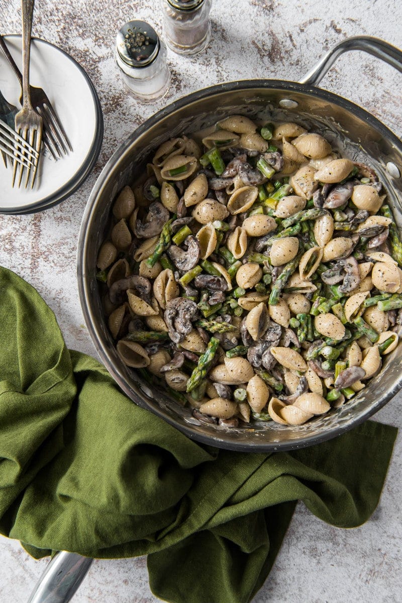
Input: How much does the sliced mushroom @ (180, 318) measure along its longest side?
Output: ~38 millimeters
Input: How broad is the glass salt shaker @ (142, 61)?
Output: ~38 millimeters
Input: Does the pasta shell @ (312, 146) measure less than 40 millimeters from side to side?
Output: Yes
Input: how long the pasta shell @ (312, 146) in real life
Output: ~33 millimeters
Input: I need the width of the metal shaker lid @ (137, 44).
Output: ~36 millimeters
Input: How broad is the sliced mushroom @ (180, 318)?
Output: ~26 millimeters
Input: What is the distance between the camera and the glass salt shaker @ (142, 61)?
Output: ~488 millimeters
